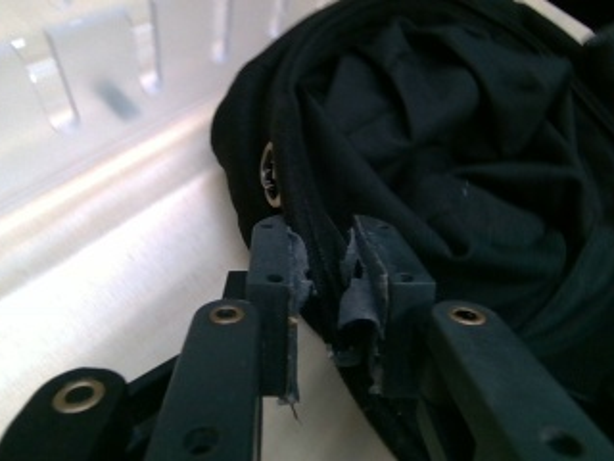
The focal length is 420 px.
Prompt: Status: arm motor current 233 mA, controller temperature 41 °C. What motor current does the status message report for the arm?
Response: The status message reports an arm motor current of 233 mA.

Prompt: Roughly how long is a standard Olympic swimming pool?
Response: 50 metres

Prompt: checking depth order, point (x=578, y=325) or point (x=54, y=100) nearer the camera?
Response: Point (x=54, y=100)

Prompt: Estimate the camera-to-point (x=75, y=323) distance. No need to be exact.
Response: 6 inches

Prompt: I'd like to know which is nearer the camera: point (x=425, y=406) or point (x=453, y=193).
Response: Point (x=425, y=406)

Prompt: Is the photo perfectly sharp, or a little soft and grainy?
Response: A little soft and grainy

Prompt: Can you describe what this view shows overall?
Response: A dark two-fingered gripper with worn, torn padding on its fingertips reaches toward a crumpled black fabric item. The fabric sits on a pale, shiny surface, with a light-coloured wall with slots behind it at the upper left.

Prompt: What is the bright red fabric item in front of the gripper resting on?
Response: The fabric item is black or very dark rather than bright red, and it rests on a pale, shiny surface.

